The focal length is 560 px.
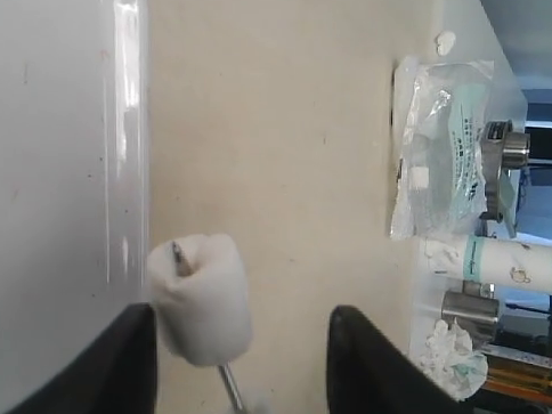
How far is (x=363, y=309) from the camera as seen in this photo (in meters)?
0.576

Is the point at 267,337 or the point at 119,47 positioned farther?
the point at 267,337

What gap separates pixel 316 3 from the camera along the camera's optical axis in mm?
416

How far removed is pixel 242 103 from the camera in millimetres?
333

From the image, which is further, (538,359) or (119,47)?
(538,359)

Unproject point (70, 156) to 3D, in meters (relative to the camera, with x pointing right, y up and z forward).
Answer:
(-0.081, 0.020, 0.216)

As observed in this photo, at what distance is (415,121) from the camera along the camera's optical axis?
61.6 centimetres

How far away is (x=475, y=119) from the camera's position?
2.393ft

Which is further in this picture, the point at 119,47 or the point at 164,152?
the point at 164,152

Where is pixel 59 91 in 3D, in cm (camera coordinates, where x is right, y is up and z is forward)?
(-8.2, 4.4, 20.9)

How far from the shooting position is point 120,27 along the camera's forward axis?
231mm

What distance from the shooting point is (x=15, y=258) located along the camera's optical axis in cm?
19.8

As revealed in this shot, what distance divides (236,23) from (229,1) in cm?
1.3

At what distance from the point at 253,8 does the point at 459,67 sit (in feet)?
1.395

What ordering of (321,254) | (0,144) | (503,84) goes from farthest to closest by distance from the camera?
(503,84), (321,254), (0,144)

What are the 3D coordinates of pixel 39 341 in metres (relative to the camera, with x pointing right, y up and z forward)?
(-0.090, -0.051, 0.212)

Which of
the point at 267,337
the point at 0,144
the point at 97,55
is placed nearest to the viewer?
the point at 0,144

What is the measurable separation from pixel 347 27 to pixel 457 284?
696mm

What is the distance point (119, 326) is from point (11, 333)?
0.121 meters

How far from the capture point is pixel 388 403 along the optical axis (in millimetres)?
82

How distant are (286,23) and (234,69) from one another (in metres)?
0.077

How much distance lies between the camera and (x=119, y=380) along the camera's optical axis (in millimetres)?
87

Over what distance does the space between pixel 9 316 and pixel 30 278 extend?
1.5cm
